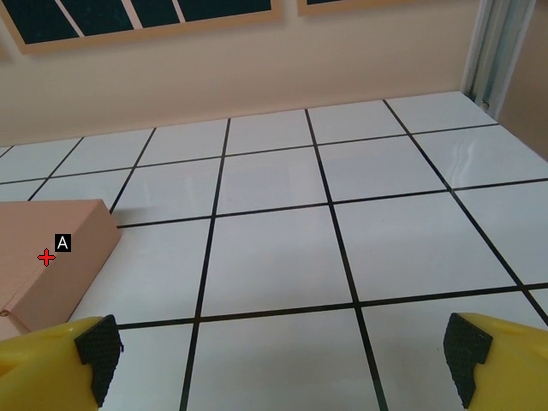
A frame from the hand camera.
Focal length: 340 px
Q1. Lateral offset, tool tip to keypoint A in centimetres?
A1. Left by 14.8cm.

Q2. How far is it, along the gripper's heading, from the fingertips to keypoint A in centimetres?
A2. Around 10.9cm.

